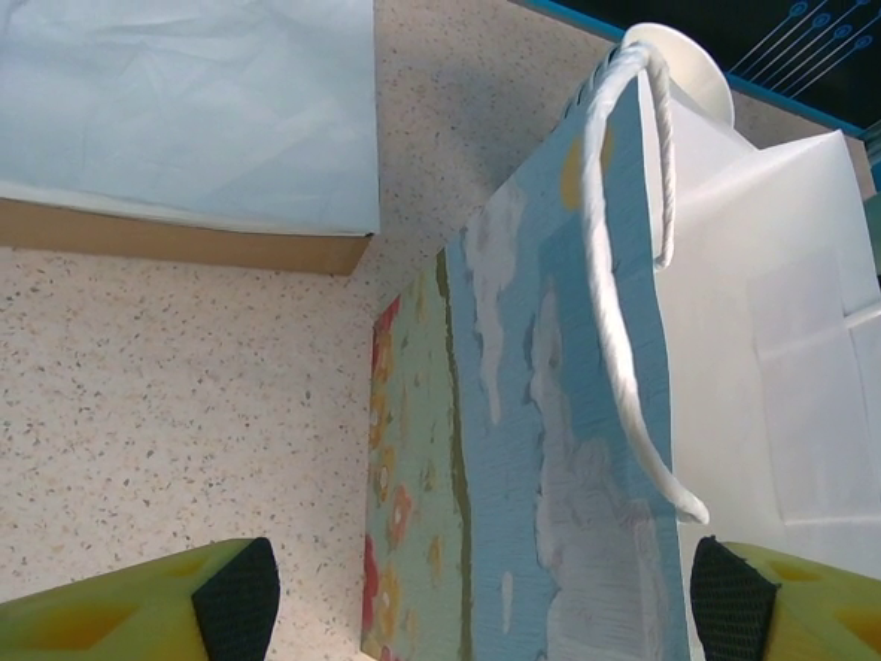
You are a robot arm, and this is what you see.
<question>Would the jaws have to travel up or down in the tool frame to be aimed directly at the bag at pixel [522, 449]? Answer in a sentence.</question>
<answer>Move the gripper down.</answer>
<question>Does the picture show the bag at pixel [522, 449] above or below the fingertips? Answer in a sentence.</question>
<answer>The bag at pixel [522, 449] appears above the fingertips in the picture.</answer>
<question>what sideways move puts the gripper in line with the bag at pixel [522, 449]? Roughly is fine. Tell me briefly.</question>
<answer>13mm to the right, approximately.</answer>
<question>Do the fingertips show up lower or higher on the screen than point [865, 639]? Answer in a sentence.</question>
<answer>In the camera image, the fingertips appear higher than point [865, 639].</answer>
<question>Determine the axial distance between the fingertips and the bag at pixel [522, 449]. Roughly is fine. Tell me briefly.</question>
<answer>98mm more.</answer>
